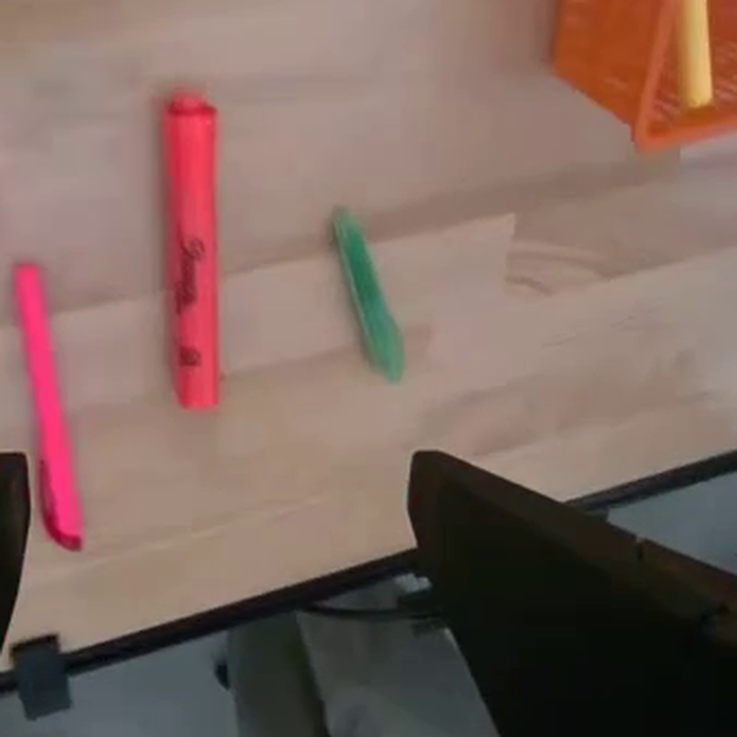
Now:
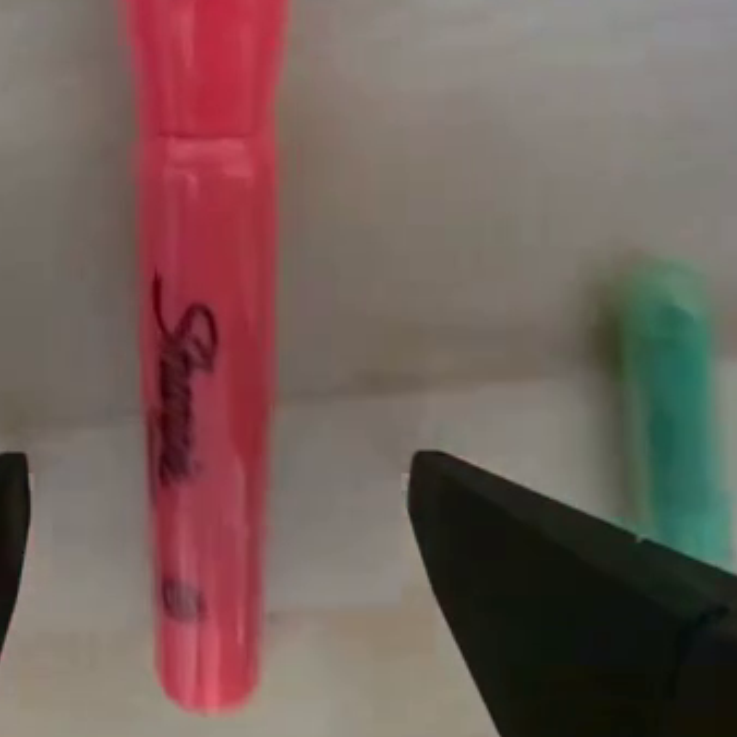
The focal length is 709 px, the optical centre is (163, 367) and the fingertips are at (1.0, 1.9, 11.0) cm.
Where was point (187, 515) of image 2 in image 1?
[194, 319]
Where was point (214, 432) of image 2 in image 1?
[199, 285]
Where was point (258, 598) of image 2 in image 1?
[218, 361]
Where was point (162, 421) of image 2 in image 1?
[182, 284]
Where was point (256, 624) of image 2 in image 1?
[219, 373]
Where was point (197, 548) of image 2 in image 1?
[198, 333]
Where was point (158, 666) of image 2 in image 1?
[177, 394]
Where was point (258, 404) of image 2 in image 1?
[215, 274]
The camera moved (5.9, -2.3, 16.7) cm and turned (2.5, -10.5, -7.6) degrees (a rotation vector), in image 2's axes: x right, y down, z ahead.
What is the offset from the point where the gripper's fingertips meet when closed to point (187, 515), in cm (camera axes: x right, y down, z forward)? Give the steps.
In image 1: (194, 319)
Lens distortion: small
Without the rotation = (194, 319) rotated by (-2.5, 10.5, 7.6) degrees = (330, 363)
Disparity in y = 363 - 515 = -152 px
Pixels from centre = 363 - 367 = -4 px
Depth = (focal length × move down - pixels from centre × move ahead) / disparity = (709 × (-2.3) - (-4) × 16.7) / (-152) = (-1630.7 - (-66.8)) / (-152) = -1563.9 / (-152) = 10.3 cm
Right of the camera = (x - centre x) × depth / focal length = (187 - 163) × 10.3 / 709 = 0.3 cm
Down from the camera = (y - centre y) × depth / focal length = (515 - 367) × 10.3 / 709 = 2.2 cm
From the fingertips = (right, down, depth) - fingertips = (0.3, 2.2, 10.3) - (1.0, 1.9, 11.0) = (-0.7, 0.3, -0.7) cm
Between the fingers? yes
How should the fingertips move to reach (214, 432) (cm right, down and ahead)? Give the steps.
In image 1: (199, 285)
Lens distortion: small
Without the rotation = (199, 285) rotated by (-2.5, 10.5, 7.6) degrees = (340, 329)
Disparity in x = 340 - 214 = 126 px
Pixels from centre = 340 - 163 = 177 px
Depth = (focal length × move right - pixels from centre × move ahead) / disparity = (709 × 5.9 - 177 × 16.7) / 126 = (4183.1 - 2955.9) / 126 = 1227.2 / 126 = 9.7 cm
Right of the camera = (x - centre x) × depth / focal length = (214 - 163) × 9.7 / 709 = 0.7 cm
Down from the camera = (y - centre y) × depth / focal length = (432 - 367) × 9.7 / 709 = 0.9 cm
From the fingertips = (right, down, depth) - fingertips = (0.7, 0.9, 9.7) - (1.0, 1.9, 11.0) = (-0.3, -1.0, -1.3) cm
Between the fingers? maybe
